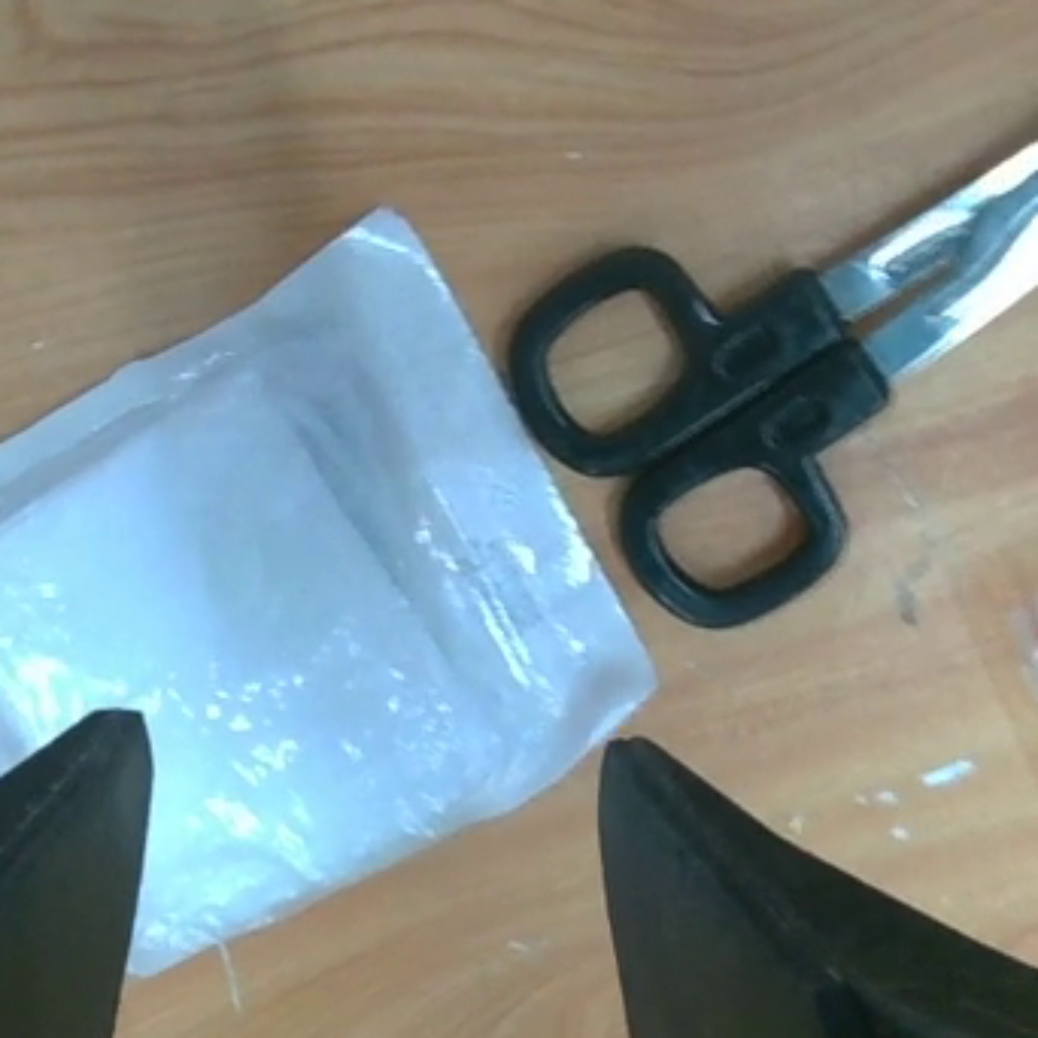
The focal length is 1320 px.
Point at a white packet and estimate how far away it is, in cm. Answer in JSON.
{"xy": [268, 556], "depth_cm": 20.3}
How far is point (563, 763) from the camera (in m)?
0.221
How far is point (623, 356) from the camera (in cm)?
20.3
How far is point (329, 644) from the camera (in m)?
0.207
